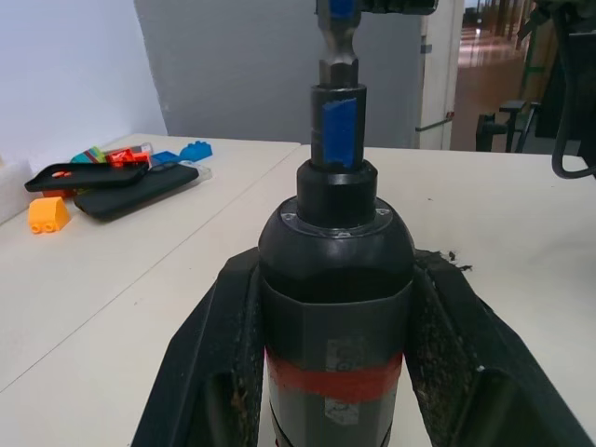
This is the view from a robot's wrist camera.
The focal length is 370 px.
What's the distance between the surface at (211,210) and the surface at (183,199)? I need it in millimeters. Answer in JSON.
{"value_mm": 60}
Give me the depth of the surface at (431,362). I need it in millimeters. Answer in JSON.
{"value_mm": 70}
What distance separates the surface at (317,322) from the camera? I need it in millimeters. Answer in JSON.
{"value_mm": 71}
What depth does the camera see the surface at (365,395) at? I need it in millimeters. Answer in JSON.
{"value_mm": 79}
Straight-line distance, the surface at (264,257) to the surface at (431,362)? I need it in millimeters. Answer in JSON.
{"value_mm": 39}
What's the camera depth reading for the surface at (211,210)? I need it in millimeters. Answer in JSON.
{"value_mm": 442}
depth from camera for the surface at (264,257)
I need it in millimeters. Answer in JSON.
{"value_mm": 77}
